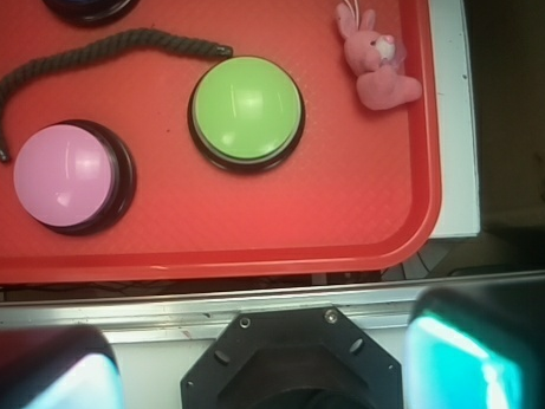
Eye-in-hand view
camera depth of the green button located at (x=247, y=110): 28 centimetres.
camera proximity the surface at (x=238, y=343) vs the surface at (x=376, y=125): The surface at (x=238, y=343).
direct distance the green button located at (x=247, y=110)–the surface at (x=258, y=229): 9 centimetres.
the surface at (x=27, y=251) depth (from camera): 30 centimetres.
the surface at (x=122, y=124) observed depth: 30 centimetres.
